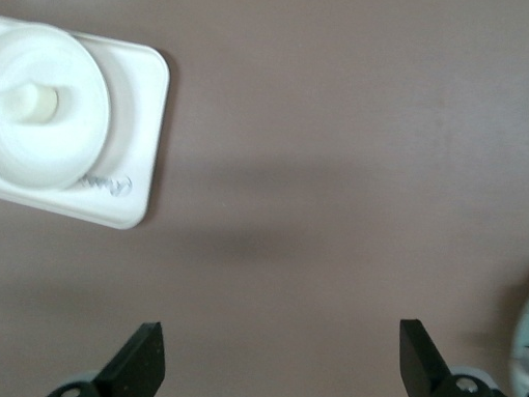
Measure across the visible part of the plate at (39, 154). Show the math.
Actual size ≈ 19.6 cm
Edge pixels: (42, 25), (42, 188)
Size in the image = 188 - 25 = 163 px
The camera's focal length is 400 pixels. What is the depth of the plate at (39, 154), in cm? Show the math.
Distance from the camera = focal length * actual size / size in the image = 400 * 19.6 / 163 = 48.1 cm
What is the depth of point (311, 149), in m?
0.454
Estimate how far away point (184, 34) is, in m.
0.465
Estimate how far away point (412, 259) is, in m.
0.447
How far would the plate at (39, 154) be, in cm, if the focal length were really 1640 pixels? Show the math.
Distance from the camera = focal length * actual size / size in the image = 1640 * 19.6 / 163 = 197.2 cm
